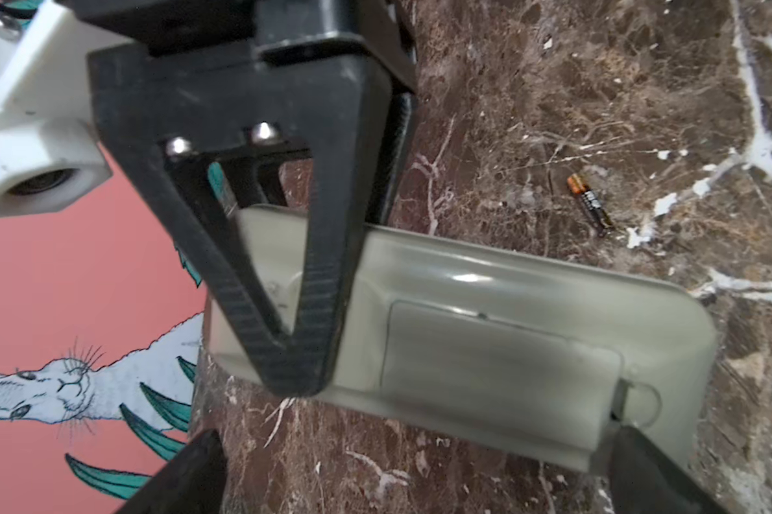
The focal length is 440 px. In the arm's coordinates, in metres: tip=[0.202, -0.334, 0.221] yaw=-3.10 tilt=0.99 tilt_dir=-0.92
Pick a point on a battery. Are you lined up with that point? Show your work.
Battery: at (580, 189)
Going straight down, the gripper lands at: (469, 437)
Offset right in the picture ~ -0.023 m, ignoring height (the point only appears right of the landing spot because of the viewpoint)
Offset up in the picture ~ 0.110 m
Picture right, in the arm's axes = (cos(yaw), sin(yaw)) = (cos(-3.10), sin(-3.10)) = (-0.999, -0.042)
Picture up, in the arm's axes = (-sin(yaw), cos(yaw)) = (0.042, -0.999)
Move = offset right * picture right + offset up * picture up = -0.023 * (-0.999, -0.042) + 0.110 * (0.042, -0.999) = (0.028, -0.109) m
Target = tip + move = (0.202, -0.334) + (0.028, -0.109) = (0.230, -0.443) m
Distance to move = sqrt(0.028**2 + (-0.109)**2) = 0.113 m
Lined up (within 0.02 m)? 0.113 >= 0.02, so no
